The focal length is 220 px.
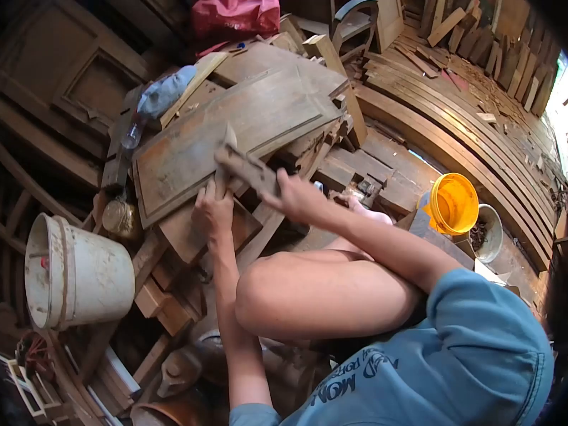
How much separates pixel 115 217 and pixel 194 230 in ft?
0.928

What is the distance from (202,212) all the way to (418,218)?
0.580 metres

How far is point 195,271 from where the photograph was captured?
2.030 ft

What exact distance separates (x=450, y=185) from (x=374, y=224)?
2.962 feet

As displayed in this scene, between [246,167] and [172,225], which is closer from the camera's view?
[246,167]

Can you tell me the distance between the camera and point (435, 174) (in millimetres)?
1135

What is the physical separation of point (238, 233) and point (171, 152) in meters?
0.297

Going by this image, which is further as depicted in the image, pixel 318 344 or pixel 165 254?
pixel 165 254

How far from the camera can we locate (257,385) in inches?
10.70

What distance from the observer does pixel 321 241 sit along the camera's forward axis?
43.11 inches

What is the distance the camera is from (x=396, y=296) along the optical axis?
0.270m

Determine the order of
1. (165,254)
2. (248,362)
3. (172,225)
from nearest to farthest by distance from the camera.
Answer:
(248,362), (172,225), (165,254)

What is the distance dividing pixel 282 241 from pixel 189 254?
709 millimetres

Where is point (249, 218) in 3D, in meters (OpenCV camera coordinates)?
(-0.074, 0.013, 0.471)

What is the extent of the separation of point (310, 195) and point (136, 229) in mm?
539

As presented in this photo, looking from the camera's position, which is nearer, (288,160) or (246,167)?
(246,167)

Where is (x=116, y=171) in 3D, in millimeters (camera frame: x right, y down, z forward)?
(-507, -132, 518)

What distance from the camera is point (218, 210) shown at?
42.0 cm

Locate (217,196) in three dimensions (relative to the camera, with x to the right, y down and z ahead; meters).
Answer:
(-0.137, -0.034, 0.438)

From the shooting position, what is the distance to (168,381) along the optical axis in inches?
18.86

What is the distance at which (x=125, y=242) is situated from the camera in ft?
2.074

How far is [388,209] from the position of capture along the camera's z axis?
1.071 metres

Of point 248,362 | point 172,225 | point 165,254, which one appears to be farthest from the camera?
point 165,254
